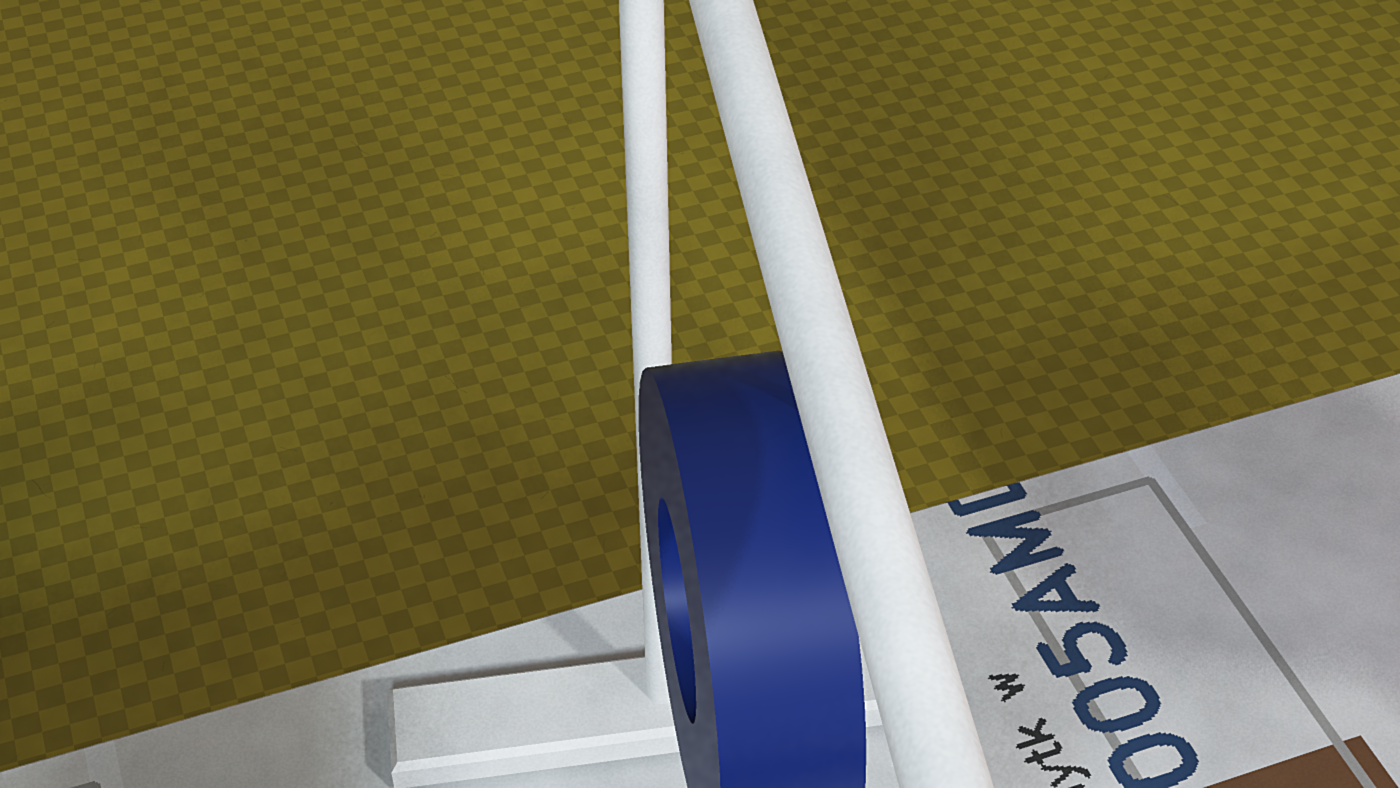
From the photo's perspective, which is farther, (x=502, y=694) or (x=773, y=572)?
(x=502, y=694)

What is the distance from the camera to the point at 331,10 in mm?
2164

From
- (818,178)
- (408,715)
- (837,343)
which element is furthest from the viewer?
(818,178)

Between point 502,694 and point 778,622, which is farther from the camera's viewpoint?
point 502,694

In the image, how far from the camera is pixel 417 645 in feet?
5.128

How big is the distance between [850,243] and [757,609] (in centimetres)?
165.0

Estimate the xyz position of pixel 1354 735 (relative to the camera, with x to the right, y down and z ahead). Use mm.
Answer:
(192, 100, 604)

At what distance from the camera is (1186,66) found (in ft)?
6.838

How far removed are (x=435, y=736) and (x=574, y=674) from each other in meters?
0.045

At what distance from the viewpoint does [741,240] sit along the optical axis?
6.221 ft

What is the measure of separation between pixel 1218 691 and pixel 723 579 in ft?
1.301

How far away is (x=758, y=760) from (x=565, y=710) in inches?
13.54

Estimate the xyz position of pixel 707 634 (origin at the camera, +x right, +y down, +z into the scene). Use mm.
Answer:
(1, 30, 255)

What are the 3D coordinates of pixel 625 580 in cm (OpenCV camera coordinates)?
(-5.8, 14.6, 160.7)

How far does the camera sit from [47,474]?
169.2cm

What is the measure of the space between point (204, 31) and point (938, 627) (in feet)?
6.666

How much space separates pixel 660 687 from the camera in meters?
0.593

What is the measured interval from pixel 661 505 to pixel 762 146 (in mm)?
54

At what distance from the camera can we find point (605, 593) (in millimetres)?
1598

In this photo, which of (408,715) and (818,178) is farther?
(818,178)

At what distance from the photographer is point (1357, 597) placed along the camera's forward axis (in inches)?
25.24

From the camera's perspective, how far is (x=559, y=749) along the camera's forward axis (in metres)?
0.590

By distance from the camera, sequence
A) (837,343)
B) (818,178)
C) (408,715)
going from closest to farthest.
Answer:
1. (837,343)
2. (408,715)
3. (818,178)
